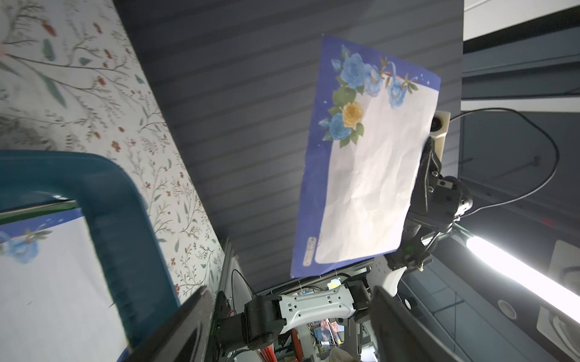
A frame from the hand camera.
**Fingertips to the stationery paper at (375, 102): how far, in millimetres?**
Roughly 142 mm

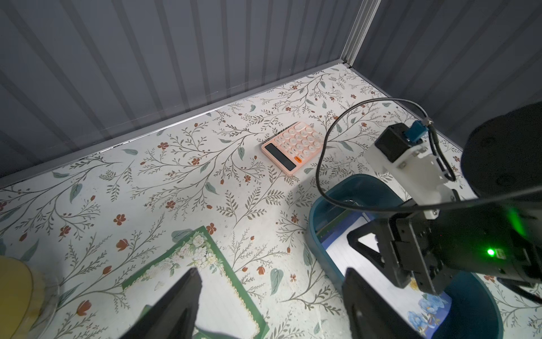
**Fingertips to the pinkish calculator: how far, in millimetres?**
Roughly 329 mm

